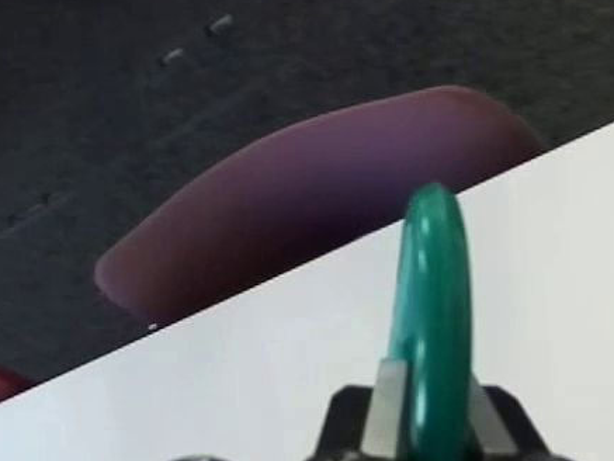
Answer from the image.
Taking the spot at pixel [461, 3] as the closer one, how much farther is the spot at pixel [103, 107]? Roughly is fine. ~61 cm
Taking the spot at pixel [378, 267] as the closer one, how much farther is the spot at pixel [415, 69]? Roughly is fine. ~98 cm
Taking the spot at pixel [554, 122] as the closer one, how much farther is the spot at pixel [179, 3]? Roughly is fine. ~66 cm
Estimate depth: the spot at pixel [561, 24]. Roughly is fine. ~161 cm
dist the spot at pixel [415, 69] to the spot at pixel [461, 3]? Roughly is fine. ~13 cm
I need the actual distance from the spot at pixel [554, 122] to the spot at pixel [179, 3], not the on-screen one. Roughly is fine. ~101 cm
